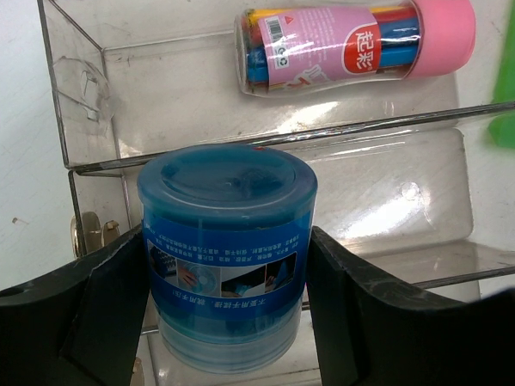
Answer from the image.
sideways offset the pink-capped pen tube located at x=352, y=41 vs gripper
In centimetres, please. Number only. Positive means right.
+6.0
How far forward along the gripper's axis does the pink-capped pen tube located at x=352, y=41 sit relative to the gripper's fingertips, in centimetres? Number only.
8.4
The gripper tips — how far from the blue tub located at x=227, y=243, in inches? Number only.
2.1
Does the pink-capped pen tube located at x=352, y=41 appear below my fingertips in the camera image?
no
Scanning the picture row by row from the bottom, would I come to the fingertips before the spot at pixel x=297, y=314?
no
